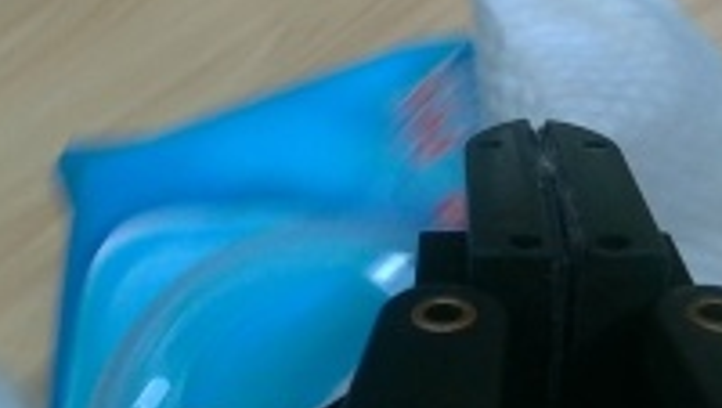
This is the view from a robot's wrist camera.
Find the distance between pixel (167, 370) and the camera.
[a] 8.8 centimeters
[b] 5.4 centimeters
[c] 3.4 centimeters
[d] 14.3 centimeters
[d]
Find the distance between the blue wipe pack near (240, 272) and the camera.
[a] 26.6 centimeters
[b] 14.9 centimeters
[b]
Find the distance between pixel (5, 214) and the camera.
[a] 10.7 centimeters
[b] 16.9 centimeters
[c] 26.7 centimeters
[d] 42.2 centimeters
[c]
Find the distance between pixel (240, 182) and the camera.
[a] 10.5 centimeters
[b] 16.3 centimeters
[b]
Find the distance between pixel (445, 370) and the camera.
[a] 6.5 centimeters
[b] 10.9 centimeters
[a]
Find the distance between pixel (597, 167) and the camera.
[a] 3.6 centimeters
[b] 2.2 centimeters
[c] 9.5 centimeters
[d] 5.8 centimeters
[c]
